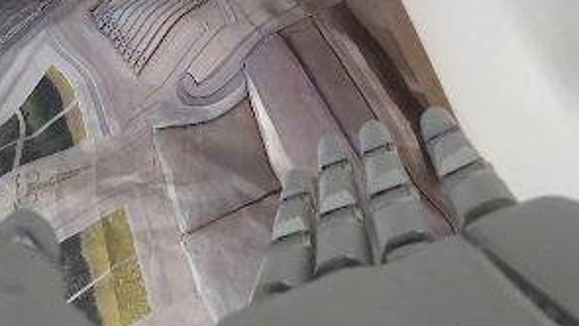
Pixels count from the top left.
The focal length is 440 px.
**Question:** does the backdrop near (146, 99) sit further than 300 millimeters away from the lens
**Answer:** Yep.

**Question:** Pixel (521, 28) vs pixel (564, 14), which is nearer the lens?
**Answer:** Pixel (564, 14).

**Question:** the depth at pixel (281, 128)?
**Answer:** Around 630 millimeters.

